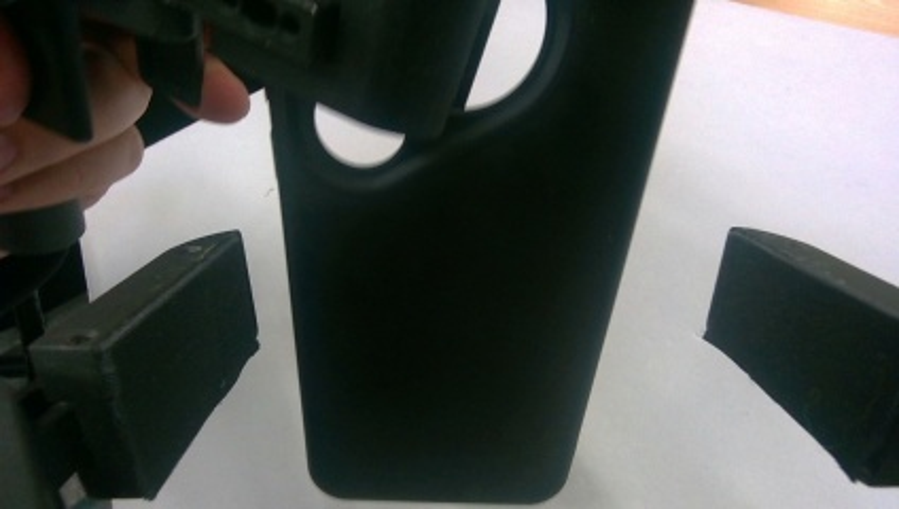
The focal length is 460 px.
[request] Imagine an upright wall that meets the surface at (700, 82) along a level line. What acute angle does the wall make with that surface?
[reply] 90°
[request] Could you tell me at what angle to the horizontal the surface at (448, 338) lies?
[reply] 63°
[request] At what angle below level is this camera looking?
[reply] 49°
